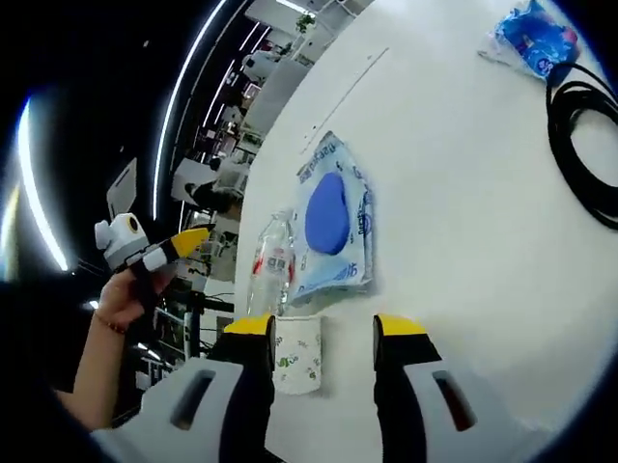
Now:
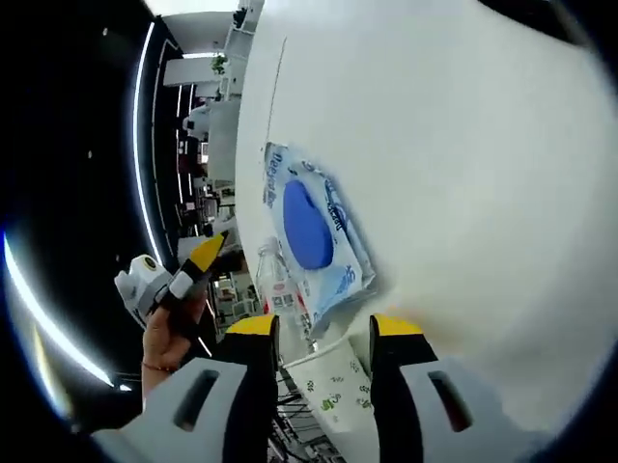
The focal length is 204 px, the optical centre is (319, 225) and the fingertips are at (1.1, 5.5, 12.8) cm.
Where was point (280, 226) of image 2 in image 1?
[304, 202]
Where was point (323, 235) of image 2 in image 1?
[342, 231]
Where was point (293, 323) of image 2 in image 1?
[274, 285]
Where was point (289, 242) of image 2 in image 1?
[305, 220]
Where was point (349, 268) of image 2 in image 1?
[353, 265]
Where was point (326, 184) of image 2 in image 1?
[365, 195]
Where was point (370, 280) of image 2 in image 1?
[366, 281]
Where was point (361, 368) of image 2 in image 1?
[320, 344]
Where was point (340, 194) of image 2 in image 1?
[373, 209]
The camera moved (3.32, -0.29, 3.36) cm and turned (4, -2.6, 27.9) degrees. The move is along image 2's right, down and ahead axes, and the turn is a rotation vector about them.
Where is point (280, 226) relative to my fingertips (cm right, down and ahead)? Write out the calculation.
Same point in image 1: (304, 202)
Lens distortion: small
Without the rotation = (304, 202) rotated by (-4, 2.6, -27.9) degrees = (307, 223)
Parallax in x = 307 − 280 = 27 px
Pixels from centre = 307 − 319 = -12 px
Depth = (focal length × move right − pixels from centre × move ahead) / parallax = (204 × 3.32 − (-12) × 3.36) / 27 = (677.28 − (-40.32)) / 27 = 717.6 / 27 = 26.6 cm
Right of the camera = (x − centre x) × depth / focal length = (280 − 319) × 26.6 / 204 = -5.1 cm
Down from the camera = (y − centre y) × depth / focal length = (226 − 225) × 26.6 / 204 = 0.1 cm
Offset = (right, down, depth) − fingertips = (-5.1, 0.1, 26.6) − (1.1, 5.5, 12.8) = (-6.2, -5.4, 13.8) cm
Would the fingertips close on that exact spot? no
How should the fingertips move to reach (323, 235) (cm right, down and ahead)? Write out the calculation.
Same point in image 1: (342, 231)
Lens distortion: small
Without the rotation = (342, 231) rotated by (-4, 2.6, -27.9) degrees = (355, 231)
Parallax in x = 355 − 323 = 32 px
Pixels from centre = 355 − 319 = 36 px
Depth = (focal length × move right − pixels from centre × move ahead) / parallax = (204 × 3.32 − 36 × 3.36) / 32 = (677.28 − 120.96) / 32 = 556.32 / 32 = 17.4 cm
Right of the camera = (x − centre x) × depth / focal length = (323 − 319) × 17.4 / 204 = 0.3 cm
Down from the camera = (y − centre y) × depth / focal length = (235 − 225) × 17.4 / 204 = 0.9 cm
Offset = (right, down, depth) − fingertips = (0.3, 0.9, 17.4) − (1.1, 5.5, 12.8) = (-0.8, -4.6, 4.6) cm
Would the fingertips close on that exact spot? no
